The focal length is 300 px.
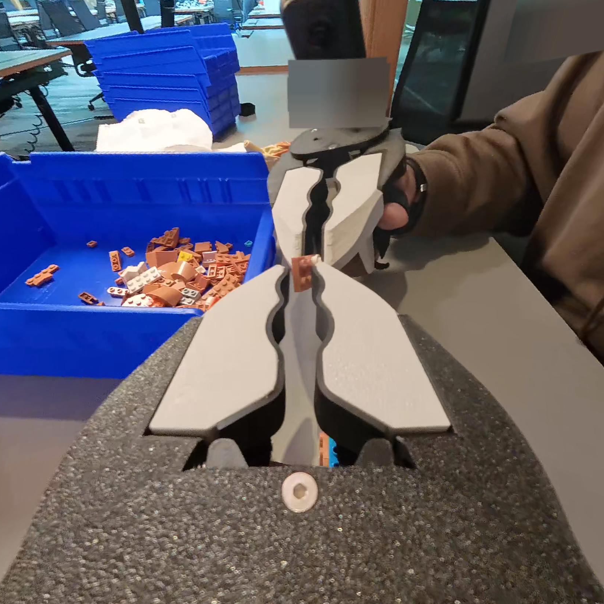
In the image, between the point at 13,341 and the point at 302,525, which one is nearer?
the point at 302,525

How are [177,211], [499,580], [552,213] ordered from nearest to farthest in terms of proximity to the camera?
[499,580]
[552,213]
[177,211]

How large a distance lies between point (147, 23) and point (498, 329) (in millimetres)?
5047

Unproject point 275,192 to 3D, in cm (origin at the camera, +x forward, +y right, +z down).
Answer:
(19.1, -1.8, -7.2)

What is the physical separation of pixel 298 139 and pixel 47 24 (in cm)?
573.4

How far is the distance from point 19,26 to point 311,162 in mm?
6574

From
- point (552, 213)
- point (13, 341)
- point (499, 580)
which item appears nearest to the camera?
point (499, 580)

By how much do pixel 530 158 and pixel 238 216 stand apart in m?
0.320

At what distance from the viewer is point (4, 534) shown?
0.178 metres

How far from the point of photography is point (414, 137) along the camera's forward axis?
58.19 inches

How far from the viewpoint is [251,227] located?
344mm

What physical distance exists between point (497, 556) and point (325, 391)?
0.128ft

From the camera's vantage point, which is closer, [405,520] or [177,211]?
[405,520]

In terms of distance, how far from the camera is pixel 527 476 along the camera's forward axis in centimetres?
5.7

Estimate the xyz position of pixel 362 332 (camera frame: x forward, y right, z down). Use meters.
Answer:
(0.089, 0.018, 0.009)

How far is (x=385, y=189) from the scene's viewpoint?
162mm

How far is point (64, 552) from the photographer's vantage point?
48 mm

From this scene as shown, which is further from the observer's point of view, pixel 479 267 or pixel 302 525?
pixel 479 267

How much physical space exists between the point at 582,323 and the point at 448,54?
149.4 centimetres

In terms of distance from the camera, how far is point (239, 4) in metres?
4.653

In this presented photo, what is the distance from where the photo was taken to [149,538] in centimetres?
4.6

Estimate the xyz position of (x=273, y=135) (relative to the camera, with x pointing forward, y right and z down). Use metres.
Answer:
(0.811, -0.081, -0.469)

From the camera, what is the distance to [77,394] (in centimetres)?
23.4
